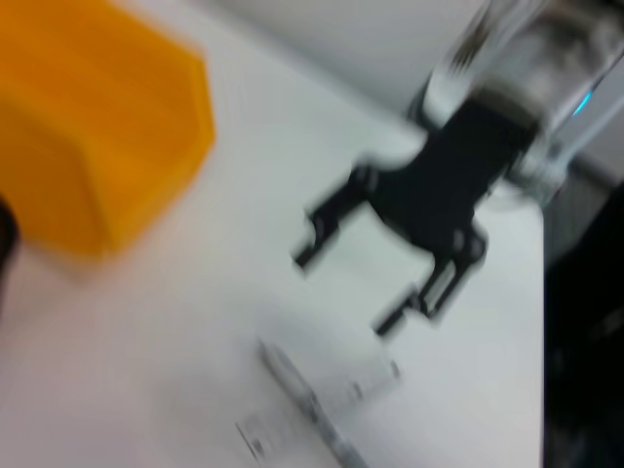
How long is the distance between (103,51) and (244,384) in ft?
0.84

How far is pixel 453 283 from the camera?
34.1 centimetres

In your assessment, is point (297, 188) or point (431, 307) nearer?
point (431, 307)

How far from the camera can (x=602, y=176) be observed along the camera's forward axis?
2909mm

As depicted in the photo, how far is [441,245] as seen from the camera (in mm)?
314

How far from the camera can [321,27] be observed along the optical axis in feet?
2.42

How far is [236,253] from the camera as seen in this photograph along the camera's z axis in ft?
1.59

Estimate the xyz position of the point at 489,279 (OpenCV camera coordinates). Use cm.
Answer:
(19.5, 4.5, 63.0)

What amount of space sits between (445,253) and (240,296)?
0.19m

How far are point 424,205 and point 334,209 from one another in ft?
0.17

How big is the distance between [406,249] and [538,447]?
0.693 ft

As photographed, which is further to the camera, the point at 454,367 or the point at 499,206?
the point at 499,206

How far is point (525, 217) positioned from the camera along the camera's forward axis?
0.76m

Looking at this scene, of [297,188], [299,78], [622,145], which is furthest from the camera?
[622,145]

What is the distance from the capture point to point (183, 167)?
1.425 ft

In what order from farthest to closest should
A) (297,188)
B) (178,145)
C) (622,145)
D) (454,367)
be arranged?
(622,145) → (297,188) → (454,367) → (178,145)

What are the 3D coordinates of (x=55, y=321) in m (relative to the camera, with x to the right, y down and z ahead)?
(-0.156, 0.053, 0.374)

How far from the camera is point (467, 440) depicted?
1.525 feet

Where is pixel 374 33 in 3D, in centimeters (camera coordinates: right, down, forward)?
(8.5, -24.7, 72.7)

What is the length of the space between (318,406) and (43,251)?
0.22m

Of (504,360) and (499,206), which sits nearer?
(504,360)

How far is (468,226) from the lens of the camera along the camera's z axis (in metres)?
0.32

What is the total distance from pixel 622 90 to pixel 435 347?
5.389ft
